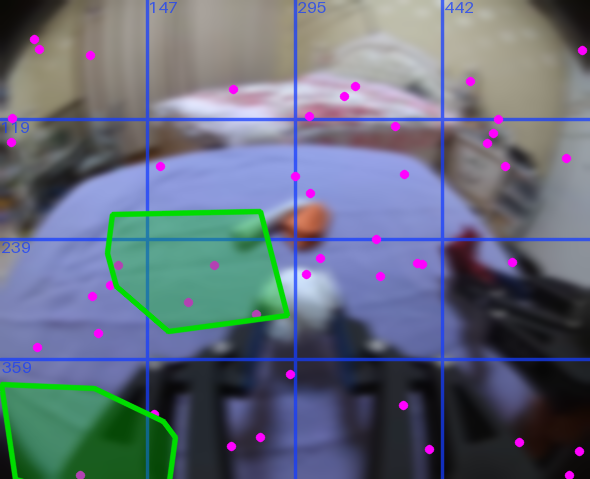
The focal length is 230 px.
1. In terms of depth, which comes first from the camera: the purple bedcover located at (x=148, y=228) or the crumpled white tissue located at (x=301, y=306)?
crumpled white tissue
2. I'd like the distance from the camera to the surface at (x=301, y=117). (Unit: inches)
21.4
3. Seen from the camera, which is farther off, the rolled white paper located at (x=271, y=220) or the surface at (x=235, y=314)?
rolled white paper located at (x=271, y=220)
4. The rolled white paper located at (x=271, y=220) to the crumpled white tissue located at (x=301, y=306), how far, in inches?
4.6
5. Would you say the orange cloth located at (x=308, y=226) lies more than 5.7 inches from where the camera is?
Yes.
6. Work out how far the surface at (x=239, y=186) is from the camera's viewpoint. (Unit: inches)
10.4
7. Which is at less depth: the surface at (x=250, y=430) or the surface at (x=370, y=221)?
surface at (x=250, y=430)
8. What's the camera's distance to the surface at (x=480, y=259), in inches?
7.3
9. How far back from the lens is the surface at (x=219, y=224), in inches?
8.4
